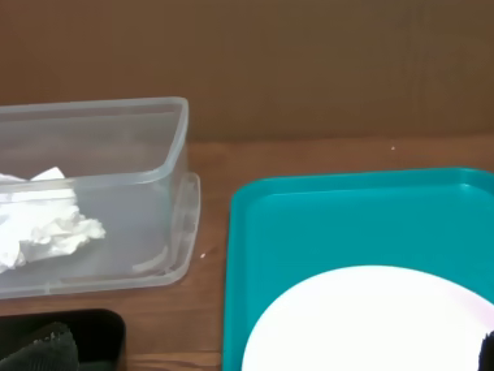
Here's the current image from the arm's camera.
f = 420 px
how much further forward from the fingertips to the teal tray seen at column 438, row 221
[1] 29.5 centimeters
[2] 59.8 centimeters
1
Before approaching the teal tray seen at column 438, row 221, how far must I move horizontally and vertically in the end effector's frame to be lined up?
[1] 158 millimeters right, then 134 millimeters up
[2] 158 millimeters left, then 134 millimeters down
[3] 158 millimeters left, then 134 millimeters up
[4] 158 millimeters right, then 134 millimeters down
4
